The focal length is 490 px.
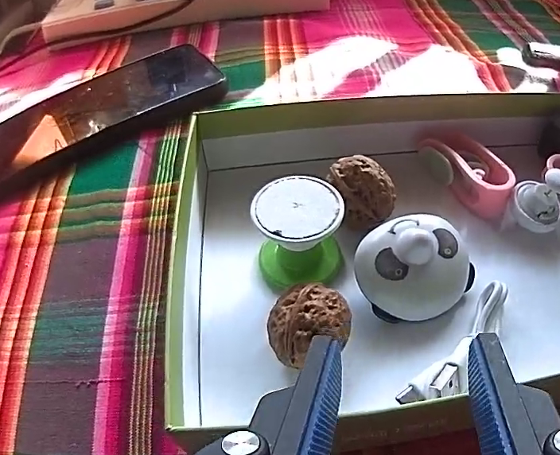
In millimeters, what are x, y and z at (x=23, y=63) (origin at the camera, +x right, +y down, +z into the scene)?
(-236, -139, 377)

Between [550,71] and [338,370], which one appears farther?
[550,71]

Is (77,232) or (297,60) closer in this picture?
(77,232)

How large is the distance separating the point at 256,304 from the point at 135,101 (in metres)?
0.16

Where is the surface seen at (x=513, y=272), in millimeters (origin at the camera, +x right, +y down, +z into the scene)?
(97, 19, 187)

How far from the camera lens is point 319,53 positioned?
32.4 cm

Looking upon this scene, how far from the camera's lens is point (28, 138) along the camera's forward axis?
0.27 meters

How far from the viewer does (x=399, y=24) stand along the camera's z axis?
359 millimetres

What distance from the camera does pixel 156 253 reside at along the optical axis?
21.5 centimetres

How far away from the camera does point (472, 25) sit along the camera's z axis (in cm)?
35.7

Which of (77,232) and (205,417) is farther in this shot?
(77,232)

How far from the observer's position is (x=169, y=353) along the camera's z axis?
0.452 feet

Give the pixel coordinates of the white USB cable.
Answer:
[467,348]

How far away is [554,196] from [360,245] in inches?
3.54

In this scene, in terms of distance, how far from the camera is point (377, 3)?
39.1 centimetres

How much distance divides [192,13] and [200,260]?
25.7 centimetres

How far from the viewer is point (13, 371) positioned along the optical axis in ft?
0.59

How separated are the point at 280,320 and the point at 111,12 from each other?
328 millimetres
